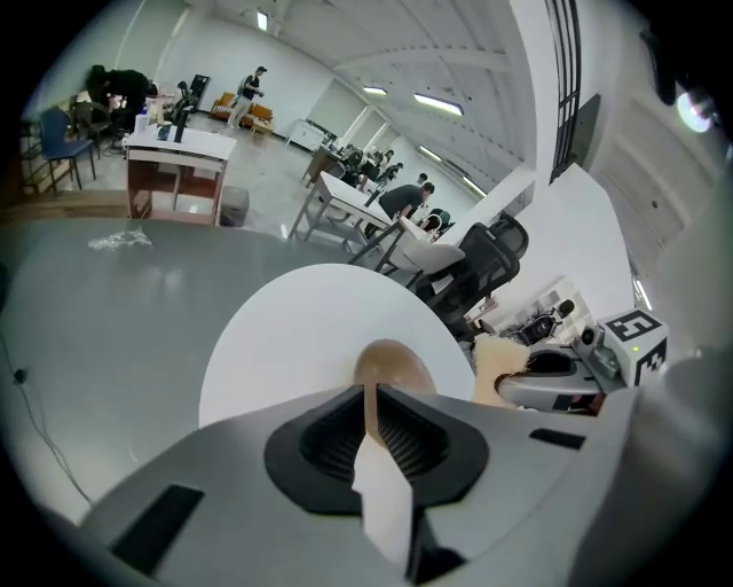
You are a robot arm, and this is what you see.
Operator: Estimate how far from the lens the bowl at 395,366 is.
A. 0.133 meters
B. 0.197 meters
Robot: B
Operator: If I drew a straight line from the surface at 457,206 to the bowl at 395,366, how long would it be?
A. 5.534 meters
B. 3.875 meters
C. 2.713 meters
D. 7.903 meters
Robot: A
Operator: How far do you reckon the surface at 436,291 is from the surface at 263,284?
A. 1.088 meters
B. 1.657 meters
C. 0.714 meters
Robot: A
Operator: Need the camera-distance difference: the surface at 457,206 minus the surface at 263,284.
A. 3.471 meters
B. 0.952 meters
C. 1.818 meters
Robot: A
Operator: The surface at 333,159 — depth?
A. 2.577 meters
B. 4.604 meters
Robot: A
